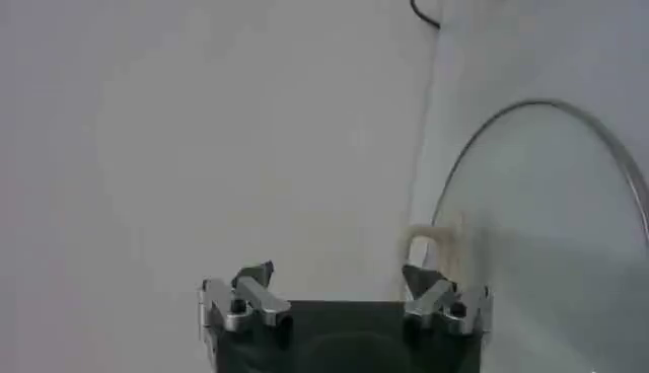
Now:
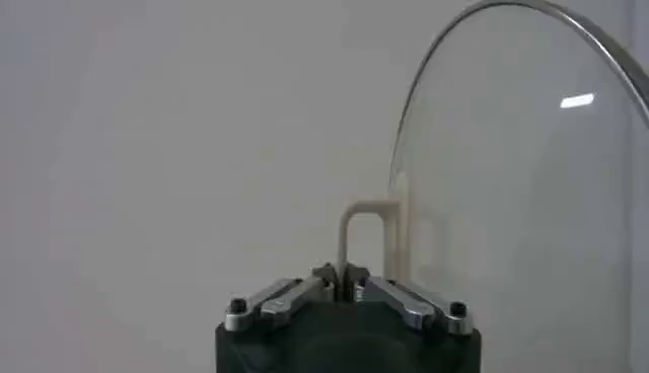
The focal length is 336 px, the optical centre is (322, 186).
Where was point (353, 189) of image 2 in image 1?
[172, 170]
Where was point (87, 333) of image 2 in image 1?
out of view
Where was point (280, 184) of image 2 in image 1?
[106, 155]
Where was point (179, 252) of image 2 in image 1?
out of view
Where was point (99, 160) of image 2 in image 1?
out of view
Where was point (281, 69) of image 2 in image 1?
[125, 52]
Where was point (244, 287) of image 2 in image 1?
[57, 244]
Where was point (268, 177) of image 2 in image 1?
[95, 147]
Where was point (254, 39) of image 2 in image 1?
[105, 19]
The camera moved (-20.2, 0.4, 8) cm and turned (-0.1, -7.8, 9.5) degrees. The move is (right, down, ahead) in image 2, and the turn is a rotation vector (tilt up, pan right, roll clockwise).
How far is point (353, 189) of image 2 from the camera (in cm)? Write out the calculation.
Match in image 1: (172, 170)
Lens distortion: small
With the camera's turn undone = (172, 170) rotated by (0.1, 7.8, -9.5) degrees = (223, 190)
Parallax in x = 223 - 353 = -130 px
Pixels from centre = 223 - 322 = -99 px
Depth = (focal length * move right - pixels from centre * move ahead) / parallax = (336 * (-20.2) - (-99) * 8) / (-130) = (-6787.2 - (-792)) / (-130) = -5995.2 / (-130) = 46.1 cm
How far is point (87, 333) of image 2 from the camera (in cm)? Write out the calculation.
Match in image 1: out of view, so can't triangulate
Estimated depth ~ 49.9 cm
